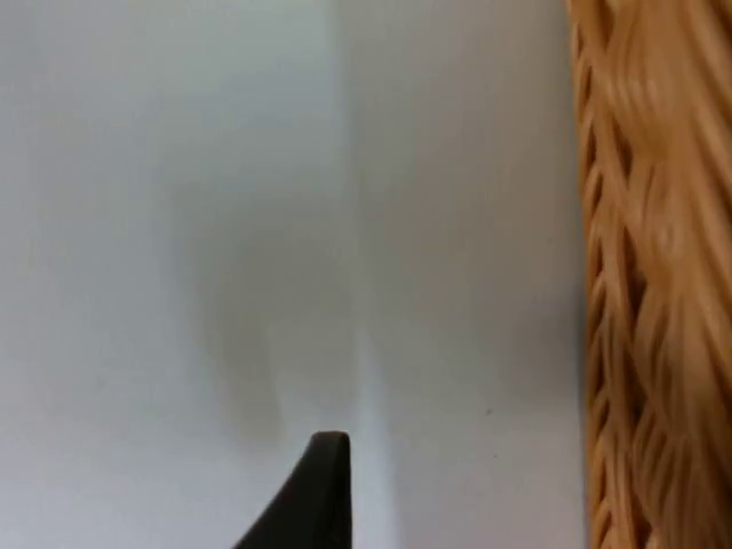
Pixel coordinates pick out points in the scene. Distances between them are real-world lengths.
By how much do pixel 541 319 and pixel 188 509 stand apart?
3.24 inches

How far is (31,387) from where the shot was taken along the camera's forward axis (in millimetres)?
131

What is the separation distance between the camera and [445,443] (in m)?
0.16

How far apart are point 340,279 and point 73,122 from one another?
5.7 centimetres

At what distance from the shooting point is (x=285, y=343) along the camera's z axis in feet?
0.47

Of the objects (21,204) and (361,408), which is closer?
(21,204)

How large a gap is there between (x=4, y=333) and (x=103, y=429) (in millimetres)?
25

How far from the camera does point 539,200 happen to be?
144mm

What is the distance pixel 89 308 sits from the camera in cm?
13.2

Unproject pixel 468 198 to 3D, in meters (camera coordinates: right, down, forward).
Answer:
(0.020, -0.019, 0.146)

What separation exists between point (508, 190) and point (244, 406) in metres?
0.07

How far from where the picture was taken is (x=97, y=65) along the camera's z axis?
0.416 ft

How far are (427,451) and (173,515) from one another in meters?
0.05

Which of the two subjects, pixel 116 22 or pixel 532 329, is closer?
pixel 116 22

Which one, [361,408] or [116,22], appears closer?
[116,22]

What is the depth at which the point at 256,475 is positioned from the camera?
14.5 cm

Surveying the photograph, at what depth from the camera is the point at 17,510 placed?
13.3cm

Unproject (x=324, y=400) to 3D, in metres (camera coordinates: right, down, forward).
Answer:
(-0.010, 0.024, 0.147)

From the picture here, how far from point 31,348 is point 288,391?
0.05 metres

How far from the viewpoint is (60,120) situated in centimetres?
12.6

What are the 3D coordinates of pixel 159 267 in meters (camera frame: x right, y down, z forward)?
(-0.040, -0.004, 0.134)
